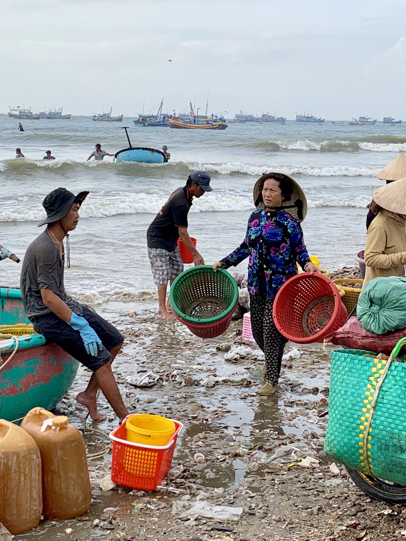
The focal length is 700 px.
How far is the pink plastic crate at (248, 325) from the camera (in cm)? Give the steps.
Endpoints: (244, 313), (249, 342)
Actual size ≈ 31.2 cm
Size in pixels = √((249 − 244)² + (342 − 313)²) = 29 px
Depth = focal length × actual size ÷ size in pixels = 700 × 31.2 ÷ 29 = 753.1 cm
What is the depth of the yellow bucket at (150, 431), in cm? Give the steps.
Endpoints: (125, 422), (175, 430)
Actual size ≈ 32.4 cm
Size in pixels = √((175 − 125)² + (430 − 422)²) = 51 px
Depth = focal length × actual size ÷ size in pixels = 700 × 32.4 ÷ 51 = 444.7 cm
